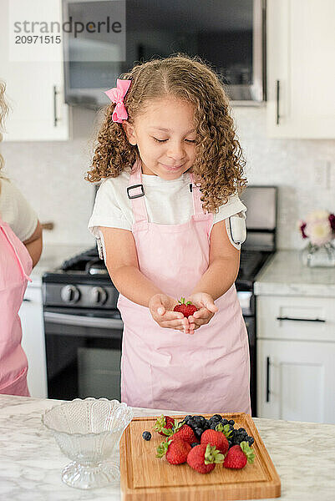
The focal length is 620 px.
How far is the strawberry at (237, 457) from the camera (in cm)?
100.0
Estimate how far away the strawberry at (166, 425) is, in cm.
110.5
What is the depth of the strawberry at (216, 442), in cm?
101.3
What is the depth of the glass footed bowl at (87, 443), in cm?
104.6
